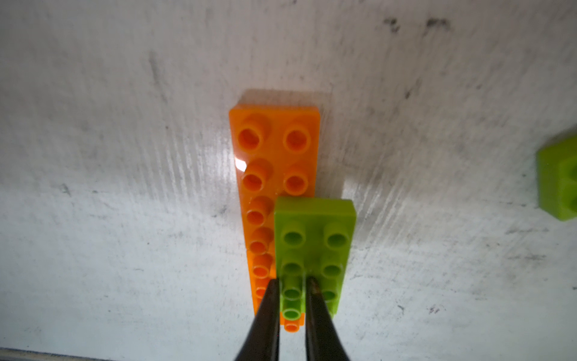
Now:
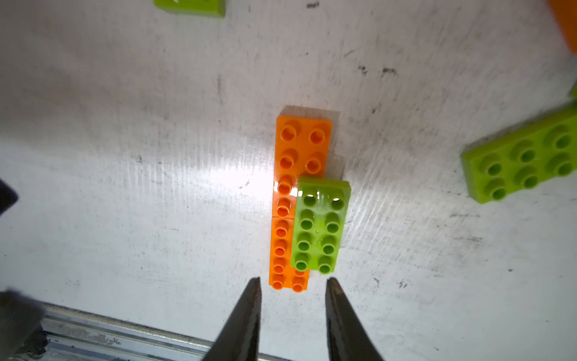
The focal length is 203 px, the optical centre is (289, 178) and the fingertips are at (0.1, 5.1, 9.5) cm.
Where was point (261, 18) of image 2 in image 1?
out of view
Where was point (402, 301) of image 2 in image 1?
[432, 326]
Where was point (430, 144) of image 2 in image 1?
[492, 140]
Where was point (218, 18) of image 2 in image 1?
out of view
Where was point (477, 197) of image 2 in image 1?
[557, 212]
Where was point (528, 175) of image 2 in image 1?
out of view
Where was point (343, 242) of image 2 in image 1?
[358, 273]
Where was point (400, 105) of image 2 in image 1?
[452, 82]
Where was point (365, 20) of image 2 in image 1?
out of view
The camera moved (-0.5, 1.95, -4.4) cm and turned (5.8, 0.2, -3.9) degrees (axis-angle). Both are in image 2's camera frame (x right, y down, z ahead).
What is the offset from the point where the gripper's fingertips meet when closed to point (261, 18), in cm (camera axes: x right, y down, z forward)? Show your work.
In image 1: out of view, so can't triangulate
Estimated depth ≈ 10.9 cm
Right of the camera ≈ -1.5 cm
Down from the camera ≈ -8.0 cm
Offset = (right, down, depth) − fingertips = (-1.5, -8.0, 10.9) − (0.1, 5.1, 9.5) = (-1.6, -13.1, 1.4) cm
Would the fingertips close on that exact spot? no
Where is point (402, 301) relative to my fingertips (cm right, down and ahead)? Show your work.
In image 1: (432, 326)
Lens distortion: small
With the camera's turn undone = (432, 326) rotated by (-5.8, -0.2, 3.9) degrees = (431, 370)
Shift in y = 370 − 301 = 69 px
Pixels from centre = 370 − 178 = 192 px
Depth = (focal length × move down − pixels from centre × move ahead) ÷ shift = (203 × 1.95 − 192 × (-4.4)) ÷ 69 = (395.85 − (-844.8)) ÷ 69 = 1240.65 ÷ 69 = 18.0 cm
Right of the camera ≈ 10.0 cm
Down from the camera ≈ 10.3 cm
Offset = (right, down, depth) − fingertips = (10.0, 10.3, 18.0) − (0.1, 5.1, 9.5) = (9.9, 5.2, 8.5) cm
Would the fingertips close on that exact spot? no
